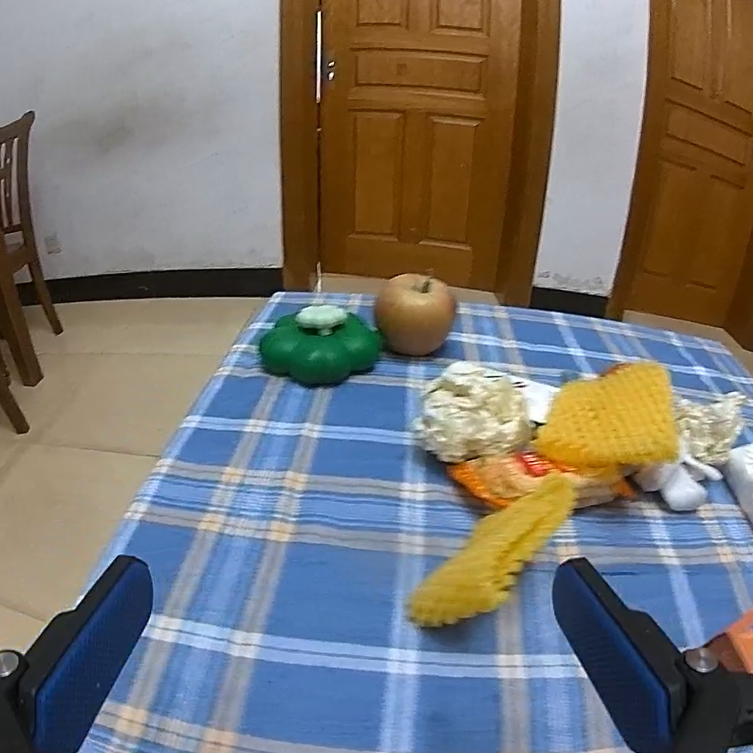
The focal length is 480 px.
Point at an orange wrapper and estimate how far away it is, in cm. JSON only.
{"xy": [505, 481], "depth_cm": 24.6}
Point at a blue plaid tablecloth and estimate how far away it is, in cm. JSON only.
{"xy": [299, 531], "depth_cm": 23.9}
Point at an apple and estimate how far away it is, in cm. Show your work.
Pixel: (414, 314)
Edges: (374, 308), (453, 322)
Size in the image = √((453 - 374)² + (322 - 308)²) = 80 px
True size ≈ 6.4 cm
Distance = focal length · true size / size in the image = 480 · 6.4 / 80 = 38.4 cm
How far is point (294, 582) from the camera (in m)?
0.214
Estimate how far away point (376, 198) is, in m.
1.852
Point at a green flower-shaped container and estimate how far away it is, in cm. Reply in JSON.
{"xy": [318, 349], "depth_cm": 34.5}
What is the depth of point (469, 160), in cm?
167.3
